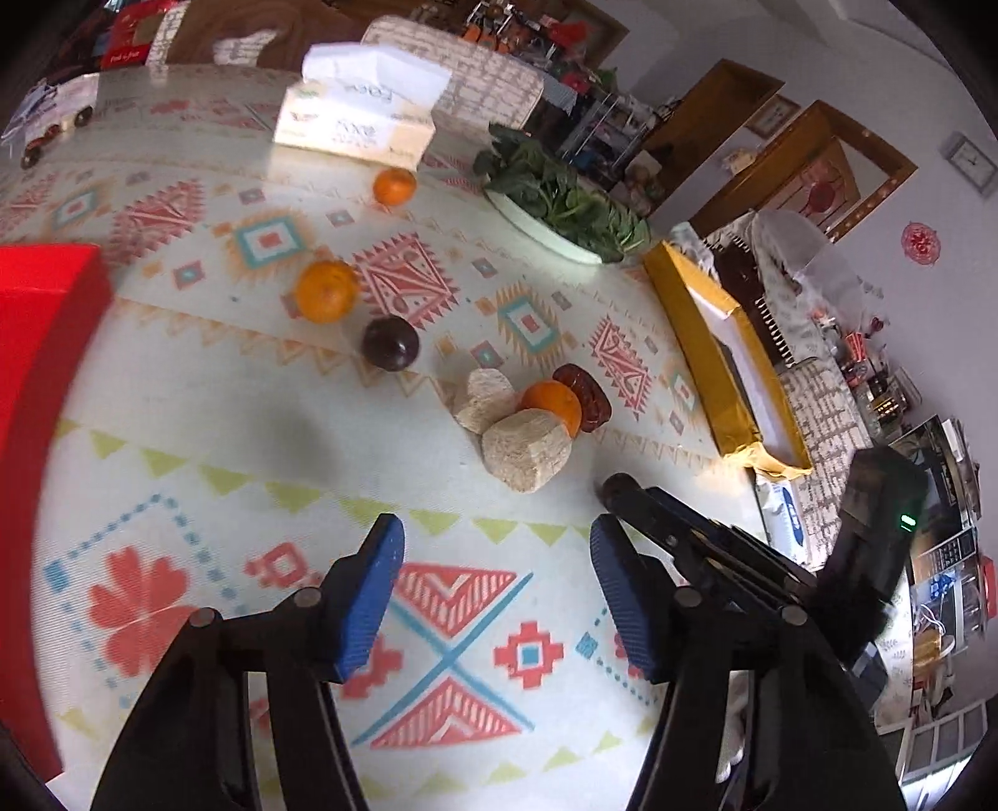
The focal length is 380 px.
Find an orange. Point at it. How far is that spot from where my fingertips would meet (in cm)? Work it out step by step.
Where the fingertips would meet: at (497, 520), depth ≈ 13.1 cm
Orange: at (549, 395), depth ≈ 19.7 cm
Ahead = object depth - fingertip depth = 19.7 - 13.1 = 6.6 cm
Right of the fingertips ≈ 2.7 cm
Down from the fingertips ≈ -4.7 cm
Total distance = √(ahead² + right² + down²) = √(6.6² + 2.7² + (-4.7)²) = 8.5 cm
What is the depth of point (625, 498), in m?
0.191
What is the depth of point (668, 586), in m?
0.078
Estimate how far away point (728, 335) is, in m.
0.535
